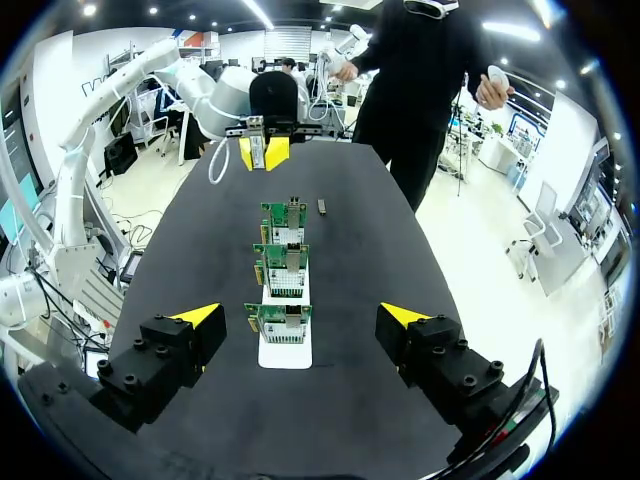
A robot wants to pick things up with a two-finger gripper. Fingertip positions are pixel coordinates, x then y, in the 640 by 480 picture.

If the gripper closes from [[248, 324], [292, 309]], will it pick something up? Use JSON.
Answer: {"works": false, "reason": "finger_hits_object"}

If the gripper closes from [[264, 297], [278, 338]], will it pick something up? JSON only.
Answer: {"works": true}

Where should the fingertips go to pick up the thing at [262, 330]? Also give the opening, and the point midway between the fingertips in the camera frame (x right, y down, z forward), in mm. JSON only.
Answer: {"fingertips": [[240, 323], [318, 313]], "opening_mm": 86, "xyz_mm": [-31, 92, 214]}

